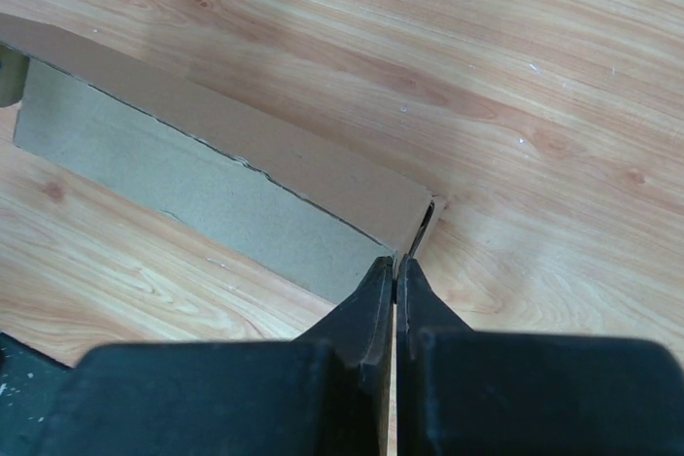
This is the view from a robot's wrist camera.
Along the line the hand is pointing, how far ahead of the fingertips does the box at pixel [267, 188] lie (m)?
0.029 metres
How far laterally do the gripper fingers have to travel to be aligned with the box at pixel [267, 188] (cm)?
4.2 centimetres to the left
